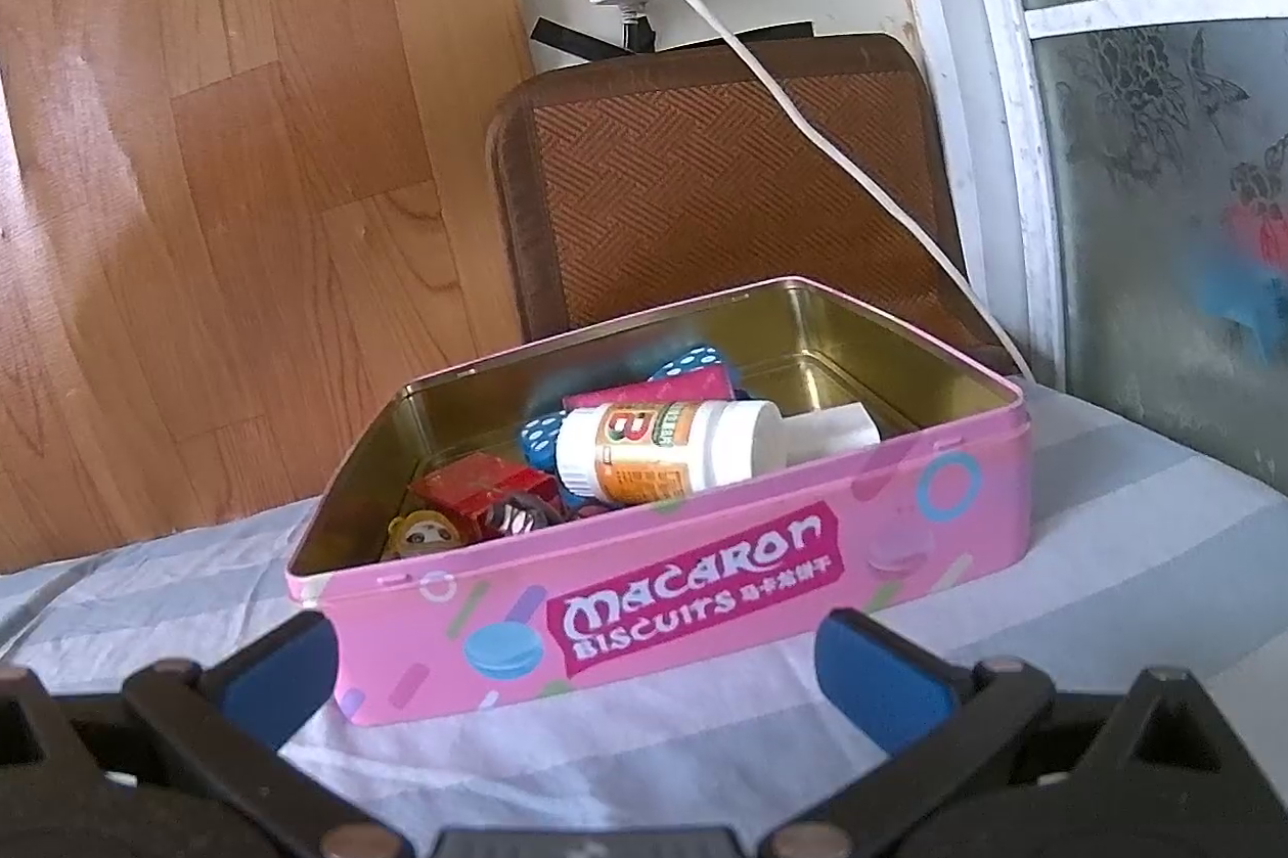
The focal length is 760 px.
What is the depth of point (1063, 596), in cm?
23.9
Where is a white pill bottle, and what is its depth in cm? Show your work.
Position in the image: (637, 449)
Edges: (556, 455), (787, 450)
Size in the image = √((787 - 556)² + (455 - 450)²) = 231 px
Real size ≈ 10.8 cm
Depth = focal length × real size / size in the image = 760 × 10.8 / 231 = 35.5 cm
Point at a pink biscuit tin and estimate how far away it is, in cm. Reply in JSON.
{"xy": [631, 592], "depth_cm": 25.8}
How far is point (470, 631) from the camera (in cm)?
26.0
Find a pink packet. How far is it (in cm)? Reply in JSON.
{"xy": [706, 375], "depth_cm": 42.3}
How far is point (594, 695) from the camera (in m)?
0.266
